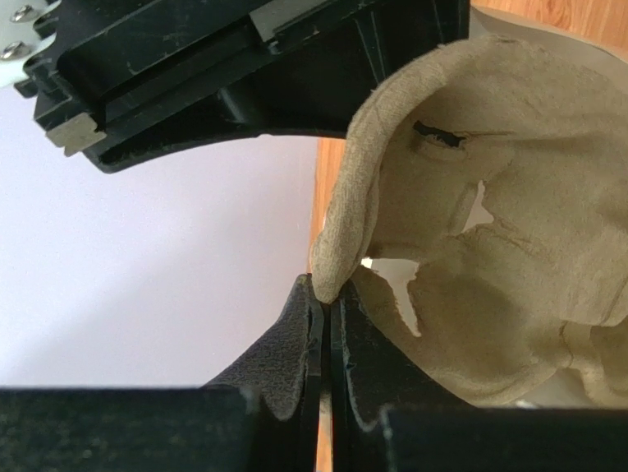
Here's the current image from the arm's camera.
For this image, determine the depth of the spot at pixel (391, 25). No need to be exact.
5 inches
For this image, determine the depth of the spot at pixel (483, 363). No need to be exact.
6 inches
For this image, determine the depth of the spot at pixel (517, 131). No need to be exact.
6 inches
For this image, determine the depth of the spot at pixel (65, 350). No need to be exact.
26 inches
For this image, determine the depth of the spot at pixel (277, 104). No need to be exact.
6 inches
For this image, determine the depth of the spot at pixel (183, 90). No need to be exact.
5 inches
